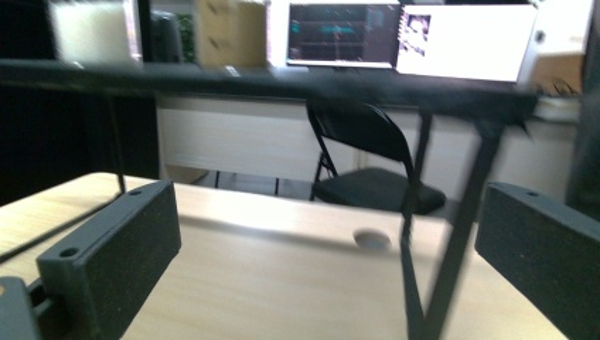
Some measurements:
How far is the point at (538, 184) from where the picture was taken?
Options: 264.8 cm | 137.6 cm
137.6 cm
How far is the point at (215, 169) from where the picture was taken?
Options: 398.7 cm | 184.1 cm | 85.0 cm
184.1 cm
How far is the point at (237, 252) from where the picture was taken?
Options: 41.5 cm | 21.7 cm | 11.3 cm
41.5 cm
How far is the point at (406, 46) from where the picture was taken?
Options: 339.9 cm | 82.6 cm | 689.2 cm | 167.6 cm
167.6 cm
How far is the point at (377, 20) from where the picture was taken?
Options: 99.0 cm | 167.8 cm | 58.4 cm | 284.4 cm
167.8 cm
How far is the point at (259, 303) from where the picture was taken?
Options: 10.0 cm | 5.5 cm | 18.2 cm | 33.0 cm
33.0 cm
